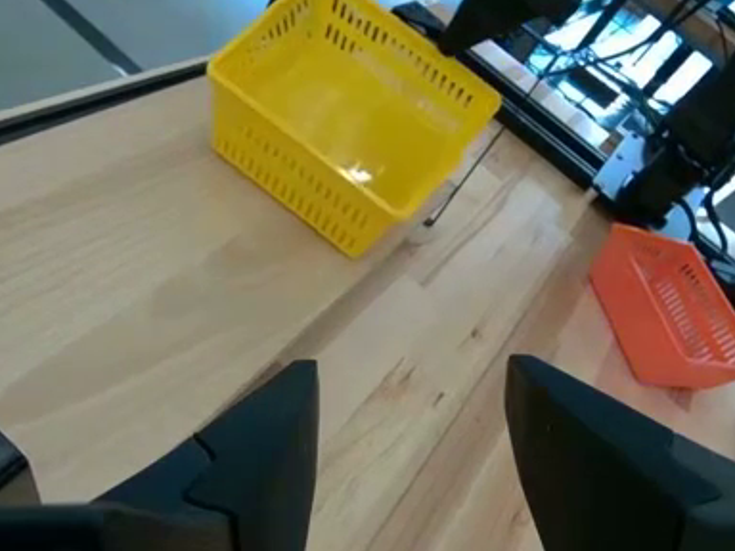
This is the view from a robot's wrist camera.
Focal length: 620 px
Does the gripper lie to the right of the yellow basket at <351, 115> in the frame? Yep.
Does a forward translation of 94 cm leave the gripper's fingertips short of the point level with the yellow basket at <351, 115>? Nope.
